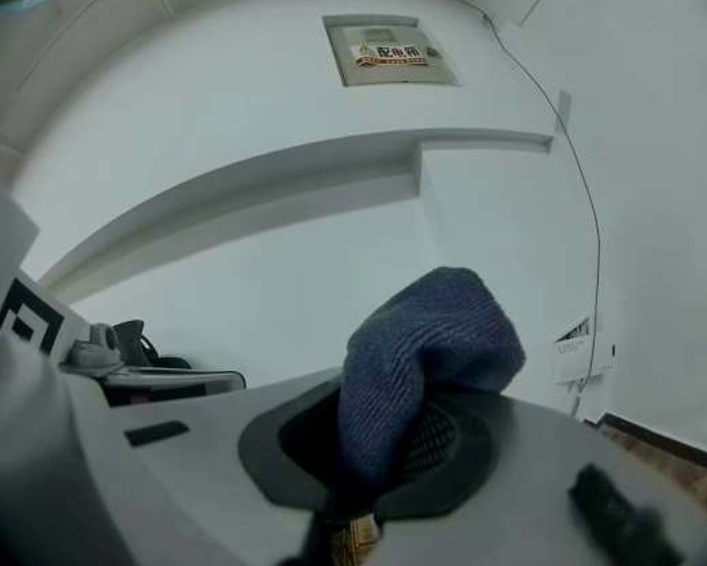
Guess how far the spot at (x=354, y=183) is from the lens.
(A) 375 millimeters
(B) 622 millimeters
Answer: B
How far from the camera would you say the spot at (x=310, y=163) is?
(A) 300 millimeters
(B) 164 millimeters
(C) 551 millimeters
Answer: C
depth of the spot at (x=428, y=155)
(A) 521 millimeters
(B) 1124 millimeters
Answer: A
